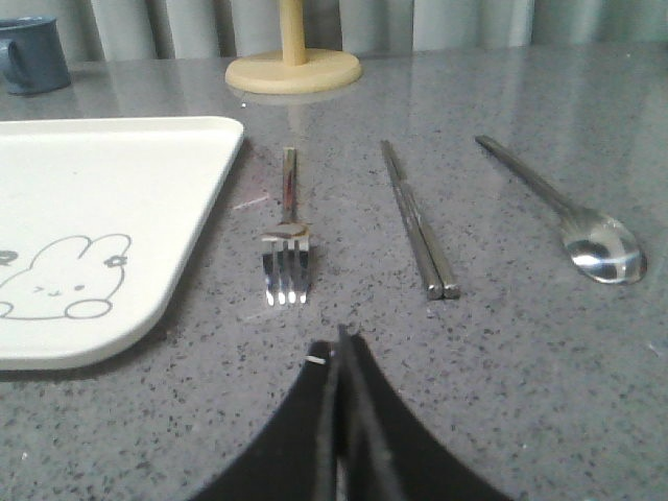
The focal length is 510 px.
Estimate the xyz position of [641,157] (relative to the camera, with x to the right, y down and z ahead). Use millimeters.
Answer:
(210, -55, 351)

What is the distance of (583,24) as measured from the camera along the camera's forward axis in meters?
0.65

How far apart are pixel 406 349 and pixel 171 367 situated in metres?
0.09

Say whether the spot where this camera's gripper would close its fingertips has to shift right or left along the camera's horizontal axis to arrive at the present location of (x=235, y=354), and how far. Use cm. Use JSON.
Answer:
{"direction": "left", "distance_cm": 4.1}

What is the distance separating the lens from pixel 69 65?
2.152ft

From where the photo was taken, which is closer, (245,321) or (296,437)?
(296,437)

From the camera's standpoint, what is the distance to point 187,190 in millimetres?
334

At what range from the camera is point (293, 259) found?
0.24 metres

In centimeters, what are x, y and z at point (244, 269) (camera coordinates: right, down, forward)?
(-4.3, 1.6, 25.8)

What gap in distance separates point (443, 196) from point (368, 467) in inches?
10.26

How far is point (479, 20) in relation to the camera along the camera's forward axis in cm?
64.8

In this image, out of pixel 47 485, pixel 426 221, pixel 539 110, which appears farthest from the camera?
pixel 539 110

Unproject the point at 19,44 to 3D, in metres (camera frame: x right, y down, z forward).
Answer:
(-0.309, -0.193, 0.514)

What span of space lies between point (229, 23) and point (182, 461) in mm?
606

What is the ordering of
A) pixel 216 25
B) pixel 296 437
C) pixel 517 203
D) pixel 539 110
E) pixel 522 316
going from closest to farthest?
1. pixel 296 437
2. pixel 522 316
3. pixel 517 203
4. pixel 539 110
5. pixel 216 25

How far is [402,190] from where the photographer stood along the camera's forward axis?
1.045 ft

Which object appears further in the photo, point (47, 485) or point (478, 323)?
point (478, 323)

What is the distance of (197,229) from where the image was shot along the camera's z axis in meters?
0.27

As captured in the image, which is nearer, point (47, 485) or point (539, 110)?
point (47, 485)

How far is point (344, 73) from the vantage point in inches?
21.00

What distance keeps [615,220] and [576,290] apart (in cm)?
5.4

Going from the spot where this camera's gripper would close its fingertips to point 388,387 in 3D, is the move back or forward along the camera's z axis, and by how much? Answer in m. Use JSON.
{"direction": "back", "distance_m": 0.026}

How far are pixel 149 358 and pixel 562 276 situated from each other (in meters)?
0.19

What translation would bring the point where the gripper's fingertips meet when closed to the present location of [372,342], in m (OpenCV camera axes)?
(0.014, 0.011, 0.094)

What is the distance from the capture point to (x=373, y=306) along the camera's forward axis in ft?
0.76

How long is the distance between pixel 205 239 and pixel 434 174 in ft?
0.51

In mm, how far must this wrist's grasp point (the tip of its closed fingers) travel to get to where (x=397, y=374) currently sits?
84
